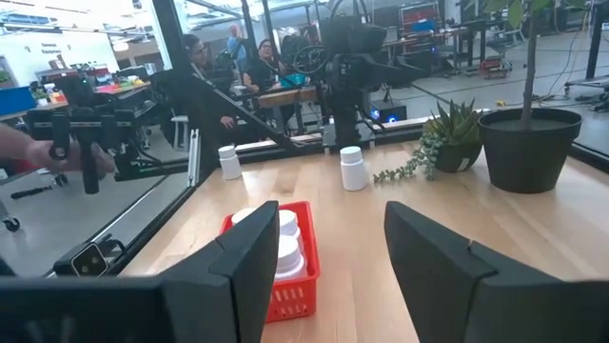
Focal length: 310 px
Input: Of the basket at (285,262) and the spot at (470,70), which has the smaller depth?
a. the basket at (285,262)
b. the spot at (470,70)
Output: a.
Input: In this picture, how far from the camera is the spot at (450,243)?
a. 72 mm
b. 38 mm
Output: a.
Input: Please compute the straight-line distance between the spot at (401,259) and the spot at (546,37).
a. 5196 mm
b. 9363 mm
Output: a.
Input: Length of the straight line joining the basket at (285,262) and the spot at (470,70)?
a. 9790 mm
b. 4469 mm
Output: b.
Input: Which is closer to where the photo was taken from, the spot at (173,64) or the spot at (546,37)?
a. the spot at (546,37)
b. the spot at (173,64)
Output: b.
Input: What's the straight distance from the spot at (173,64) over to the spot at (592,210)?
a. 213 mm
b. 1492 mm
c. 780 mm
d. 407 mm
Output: c.
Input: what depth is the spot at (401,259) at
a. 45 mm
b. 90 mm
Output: b.
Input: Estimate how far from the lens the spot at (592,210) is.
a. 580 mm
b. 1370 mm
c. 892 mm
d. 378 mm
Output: d.
